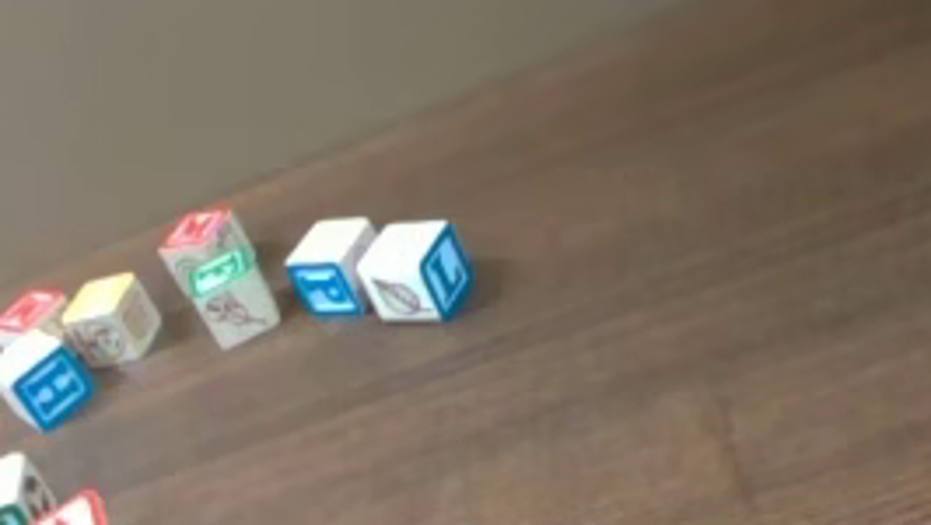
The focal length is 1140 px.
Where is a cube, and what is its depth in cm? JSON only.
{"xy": [418, 278], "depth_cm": 44.2}
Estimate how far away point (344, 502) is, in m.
0.384
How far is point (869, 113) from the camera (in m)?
0.458
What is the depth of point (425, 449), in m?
0.390
